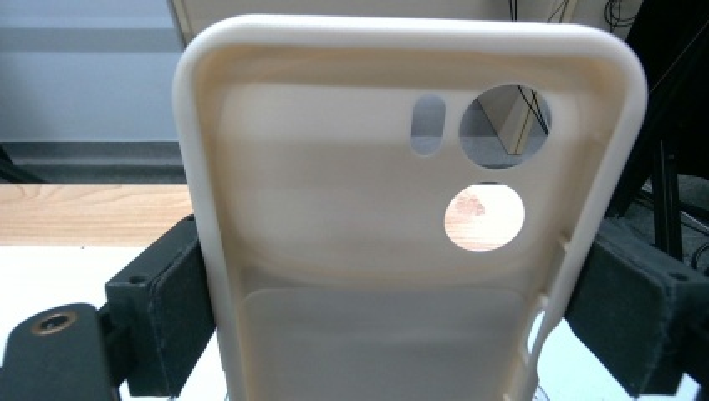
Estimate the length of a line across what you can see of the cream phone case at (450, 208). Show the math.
Actual span ≈ 7.8 cm
Edges: (194, 208), (604, 208)
Span in the image = 604 - 194 = 410 px
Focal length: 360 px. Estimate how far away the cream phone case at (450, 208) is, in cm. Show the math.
Depth = focal length * actual span / span in the image = 360 * 7.8 / 410 = 6.8 cm
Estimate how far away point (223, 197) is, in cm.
7.1
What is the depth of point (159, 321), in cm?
6.2
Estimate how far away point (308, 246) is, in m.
0.077
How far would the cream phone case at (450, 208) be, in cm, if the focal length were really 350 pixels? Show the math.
Depth = focal length * actual span / span in the image = 350 * 7.8 / 410 = 6.7 cm
